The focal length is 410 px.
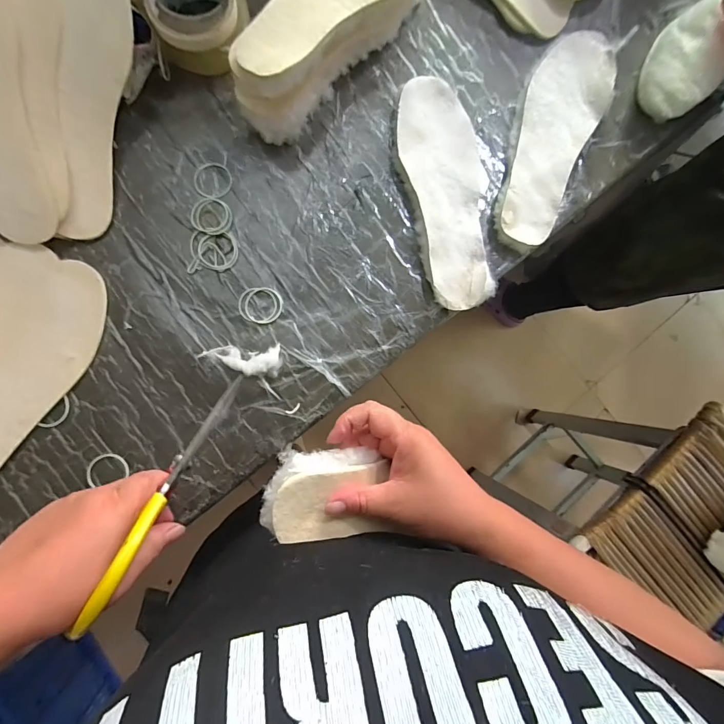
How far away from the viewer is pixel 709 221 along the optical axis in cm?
57.4

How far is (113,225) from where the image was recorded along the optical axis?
0.451 m

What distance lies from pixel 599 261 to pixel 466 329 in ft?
1.578

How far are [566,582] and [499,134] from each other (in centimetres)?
47.6

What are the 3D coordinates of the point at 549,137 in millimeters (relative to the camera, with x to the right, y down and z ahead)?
(223, -266, 483)

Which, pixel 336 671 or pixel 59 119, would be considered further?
pixel 59 119

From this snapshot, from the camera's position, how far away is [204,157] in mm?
463

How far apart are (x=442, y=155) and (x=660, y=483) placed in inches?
26.09

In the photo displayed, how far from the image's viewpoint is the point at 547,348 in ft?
4.204

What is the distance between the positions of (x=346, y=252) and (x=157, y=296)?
21.8cm

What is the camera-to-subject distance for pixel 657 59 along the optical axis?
0.493 meters

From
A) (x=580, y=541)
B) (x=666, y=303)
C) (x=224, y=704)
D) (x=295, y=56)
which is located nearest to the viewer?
(x=224, y=704)

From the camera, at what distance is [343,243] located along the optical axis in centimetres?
47.3

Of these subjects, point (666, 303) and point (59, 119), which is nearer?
point (59, 119)

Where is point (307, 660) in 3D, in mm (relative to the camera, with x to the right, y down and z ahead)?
(-24, 132, 180)

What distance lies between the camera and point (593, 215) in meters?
0.758

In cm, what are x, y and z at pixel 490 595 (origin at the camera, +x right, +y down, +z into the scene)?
(6.5, 11.8, 20.5)

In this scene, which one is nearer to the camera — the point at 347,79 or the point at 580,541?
the point at 347,79

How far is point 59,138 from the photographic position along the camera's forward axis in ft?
1.354

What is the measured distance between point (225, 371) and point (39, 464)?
217 mm

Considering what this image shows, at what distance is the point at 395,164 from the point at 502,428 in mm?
984

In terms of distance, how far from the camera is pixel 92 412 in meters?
0.438

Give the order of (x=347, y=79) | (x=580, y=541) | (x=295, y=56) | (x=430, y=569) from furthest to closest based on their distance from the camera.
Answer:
(x=580, y=541) > (x=347, y=79) > (x=295, y=56) > (x=430, y=569)
